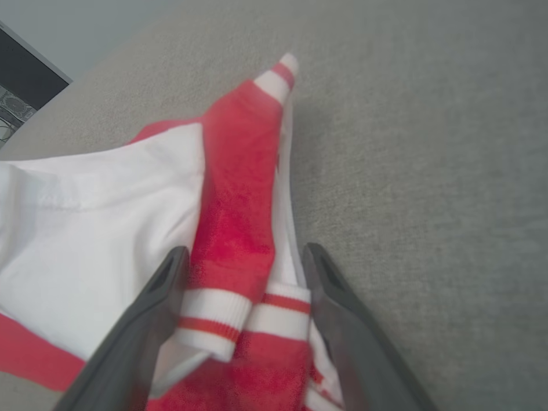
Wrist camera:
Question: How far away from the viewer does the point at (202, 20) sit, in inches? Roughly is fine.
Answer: 9

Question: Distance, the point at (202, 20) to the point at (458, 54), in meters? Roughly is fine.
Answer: 0.20

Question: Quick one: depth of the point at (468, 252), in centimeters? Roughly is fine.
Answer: 8

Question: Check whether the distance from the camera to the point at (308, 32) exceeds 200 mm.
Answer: no

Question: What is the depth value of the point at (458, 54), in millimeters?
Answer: 101

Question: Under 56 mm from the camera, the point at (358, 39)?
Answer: no

